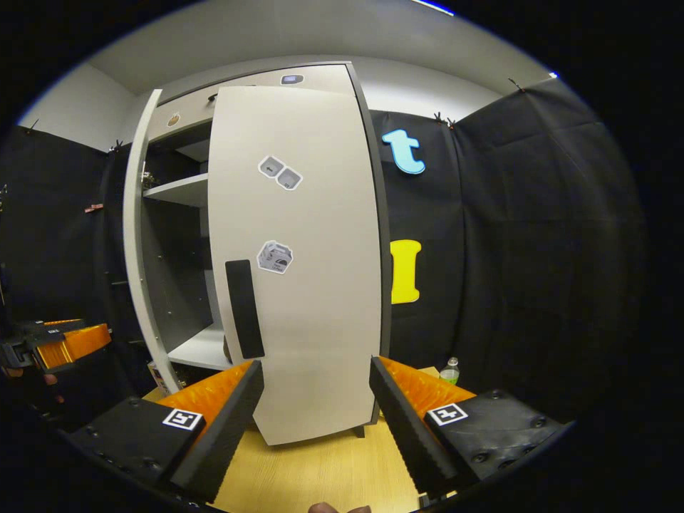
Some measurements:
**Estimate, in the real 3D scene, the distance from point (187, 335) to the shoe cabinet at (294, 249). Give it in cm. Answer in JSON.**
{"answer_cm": 48.8}

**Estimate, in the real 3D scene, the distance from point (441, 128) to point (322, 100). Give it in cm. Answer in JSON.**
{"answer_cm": 118.6}

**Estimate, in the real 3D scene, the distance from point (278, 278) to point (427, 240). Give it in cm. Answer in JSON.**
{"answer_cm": 98.3}

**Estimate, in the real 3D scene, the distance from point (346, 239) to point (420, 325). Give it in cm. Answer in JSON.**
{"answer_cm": 100.8}

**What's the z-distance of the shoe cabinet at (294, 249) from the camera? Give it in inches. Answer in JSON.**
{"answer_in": 12.0}

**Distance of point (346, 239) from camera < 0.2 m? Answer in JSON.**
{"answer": false}

